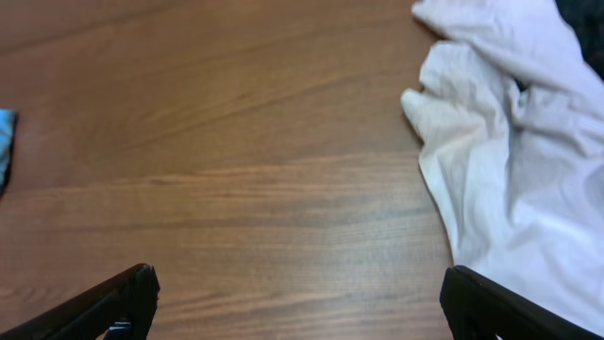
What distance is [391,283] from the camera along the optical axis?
0.322 metres

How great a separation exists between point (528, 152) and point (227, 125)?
0.373m

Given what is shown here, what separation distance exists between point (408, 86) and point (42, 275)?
605 millimetres

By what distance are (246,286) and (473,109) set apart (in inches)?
13.07

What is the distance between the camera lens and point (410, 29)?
16.81 inches

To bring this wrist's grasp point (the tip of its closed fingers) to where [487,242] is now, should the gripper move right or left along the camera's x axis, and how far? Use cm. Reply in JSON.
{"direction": "right", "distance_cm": 16.8}

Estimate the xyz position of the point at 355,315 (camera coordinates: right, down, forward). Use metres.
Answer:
(0.059, 0.155, 0.322)

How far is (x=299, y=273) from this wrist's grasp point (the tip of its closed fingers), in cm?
27.4

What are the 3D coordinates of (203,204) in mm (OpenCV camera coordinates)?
(-134, 50, 426)

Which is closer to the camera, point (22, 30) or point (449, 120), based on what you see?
point (449, 120)

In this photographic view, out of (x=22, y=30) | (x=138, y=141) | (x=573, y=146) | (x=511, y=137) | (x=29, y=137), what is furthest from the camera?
(x=22, y=30)

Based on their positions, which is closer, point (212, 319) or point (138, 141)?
point (212, 319)

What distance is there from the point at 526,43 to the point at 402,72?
0.136 meters

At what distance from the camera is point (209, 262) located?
1.290 feet

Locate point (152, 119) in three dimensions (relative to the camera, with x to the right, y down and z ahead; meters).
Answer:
(-0.249, -0.083, 0.516)

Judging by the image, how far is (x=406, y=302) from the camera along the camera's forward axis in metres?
0.312

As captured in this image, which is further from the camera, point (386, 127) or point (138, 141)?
point (138, 141)

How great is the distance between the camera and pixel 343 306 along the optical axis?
328mm

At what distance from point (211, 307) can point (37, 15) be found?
2.920 ft

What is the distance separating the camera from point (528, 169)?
0.283 metres

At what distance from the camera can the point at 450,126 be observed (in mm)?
336

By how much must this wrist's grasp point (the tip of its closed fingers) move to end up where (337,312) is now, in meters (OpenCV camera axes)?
(0.041, 0.120, 0.234)

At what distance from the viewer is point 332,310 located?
330mm

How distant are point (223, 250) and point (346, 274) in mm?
160

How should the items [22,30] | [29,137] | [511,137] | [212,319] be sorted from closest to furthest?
[511,137] → [212,319] → [29,137] → [22,30]

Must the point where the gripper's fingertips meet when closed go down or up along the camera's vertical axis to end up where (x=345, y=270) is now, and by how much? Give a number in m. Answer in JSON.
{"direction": "down", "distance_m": 0.079}

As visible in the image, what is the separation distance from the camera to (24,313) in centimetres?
45.2
